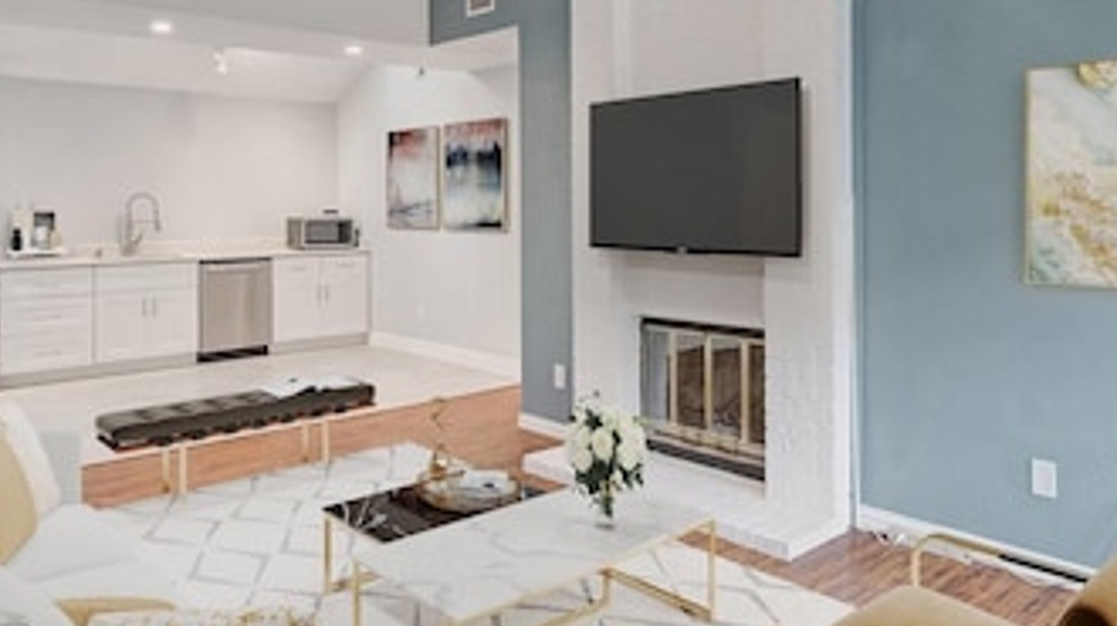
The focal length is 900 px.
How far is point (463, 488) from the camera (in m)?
3.07
